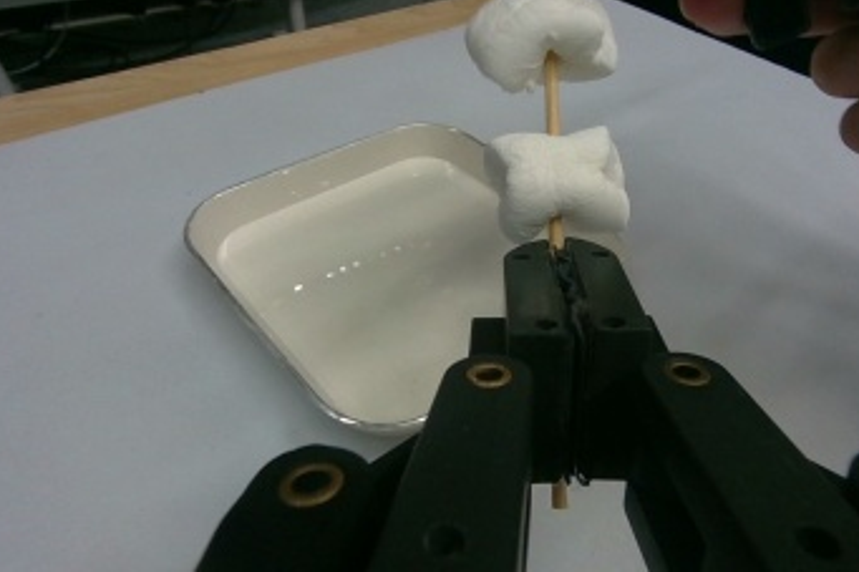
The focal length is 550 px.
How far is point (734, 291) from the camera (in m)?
0.262
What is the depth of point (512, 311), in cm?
8.4
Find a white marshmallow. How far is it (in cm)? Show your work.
Pixel: (542, 18)
Endpoints: (470, 47), (609, 24)
Size in the image = sqrt((609 - 470)^2 + (47 - 24)^2) = 141 px
Physical size: about 2.6 cm
Distance = focal length * physical size / size in the image = 550 * 2.6 / 141 = 10.1 cm
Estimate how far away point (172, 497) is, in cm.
16.9
